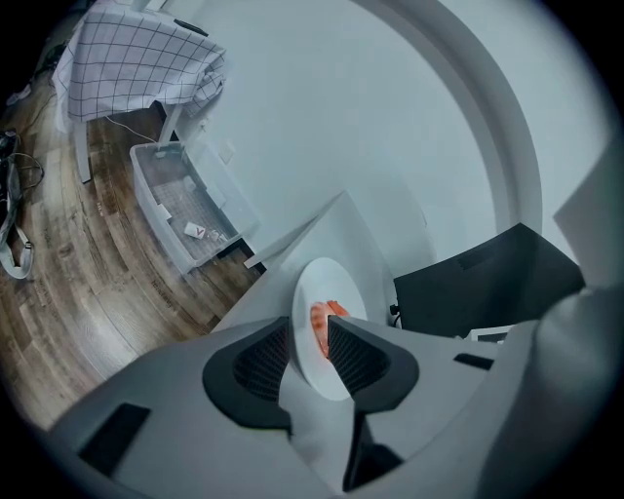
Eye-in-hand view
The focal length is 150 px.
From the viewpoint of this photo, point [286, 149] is 21.7 in away.
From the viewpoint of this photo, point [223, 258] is 33.5 in away.
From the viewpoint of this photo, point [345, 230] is 12.9 in away.
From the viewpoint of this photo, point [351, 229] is 14.5 in away.
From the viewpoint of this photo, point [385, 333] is 2.9 in away.
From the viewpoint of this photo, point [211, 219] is 32.2 in away.
